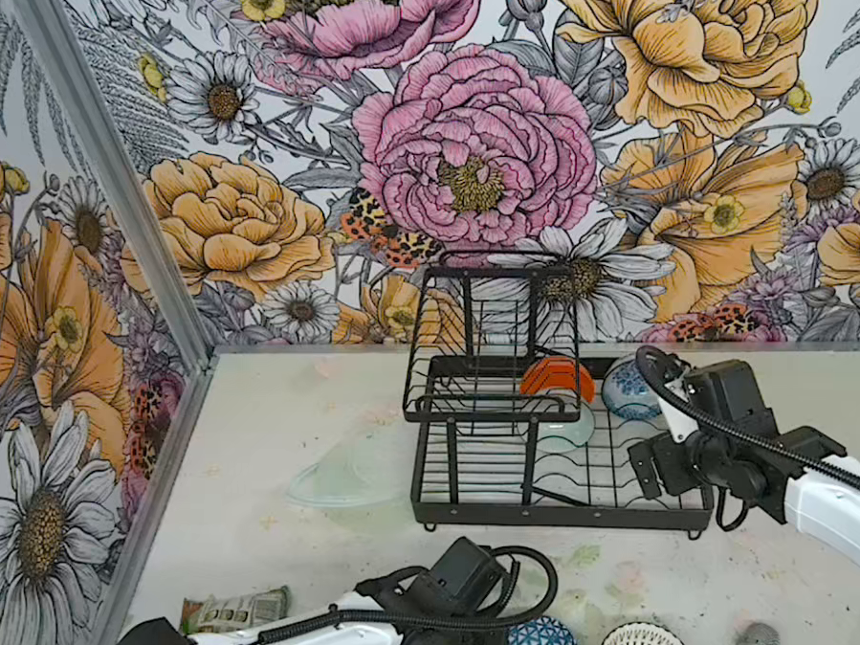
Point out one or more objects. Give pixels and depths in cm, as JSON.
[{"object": "mint green ceramic bowl", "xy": [559, 437], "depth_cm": 108.7}, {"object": "silver microphone", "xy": [759, 644], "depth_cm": 86.5}, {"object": "black wire dish rack", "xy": [518, 418], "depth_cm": 82.5}, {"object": "green snack packet", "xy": [212, 613], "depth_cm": 89.8}]
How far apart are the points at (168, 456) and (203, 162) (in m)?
0.458
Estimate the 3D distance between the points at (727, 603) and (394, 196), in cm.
73.1
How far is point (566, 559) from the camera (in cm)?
98.8
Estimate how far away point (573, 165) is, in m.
1.026
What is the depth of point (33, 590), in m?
0.855
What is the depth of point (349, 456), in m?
1.107
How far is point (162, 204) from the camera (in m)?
1.059
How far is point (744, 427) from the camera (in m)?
0.684
